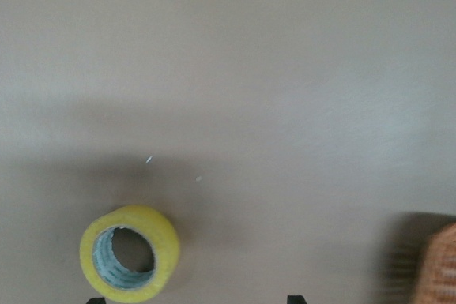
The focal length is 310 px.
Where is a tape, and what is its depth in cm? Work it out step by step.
Location: (122, 284)
Endpoints: (86, 277), (175, 232)
Size in the image = sqrt((175 - 86)**2 + (277 - 232)**2) = 100 px
Physical size ~ 11.0 cm
Depth = focal length * physical size / size in the image = 310 * 11.0 / 100 = 34.1 cm
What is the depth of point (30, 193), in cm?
38.2
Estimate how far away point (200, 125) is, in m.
0.353
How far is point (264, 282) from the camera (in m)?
0.373
